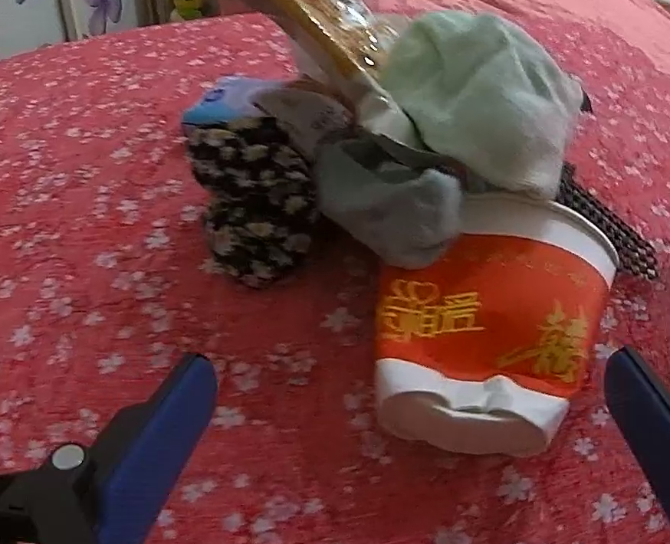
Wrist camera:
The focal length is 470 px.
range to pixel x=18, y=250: 20.9 cm.
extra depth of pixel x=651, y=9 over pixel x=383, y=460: 119.6 cm.
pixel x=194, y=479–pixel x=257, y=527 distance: 2.6 cm.
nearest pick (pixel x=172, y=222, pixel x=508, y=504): Pixel x=508, y=504.
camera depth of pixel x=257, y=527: 12.7 cm.
